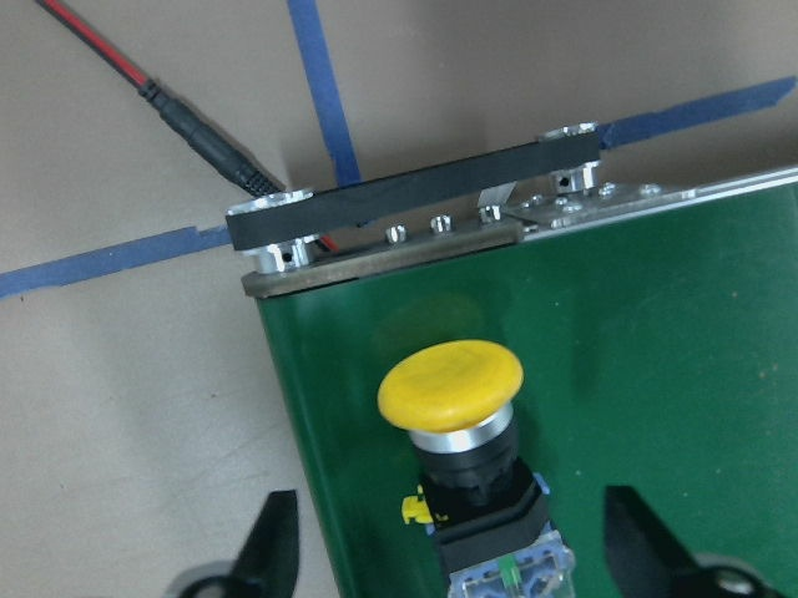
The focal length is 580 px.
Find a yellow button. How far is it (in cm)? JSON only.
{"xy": [453, 385], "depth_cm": 15.7}
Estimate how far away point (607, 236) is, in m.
0.169
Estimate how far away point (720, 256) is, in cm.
17.6
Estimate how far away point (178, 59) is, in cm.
21.0
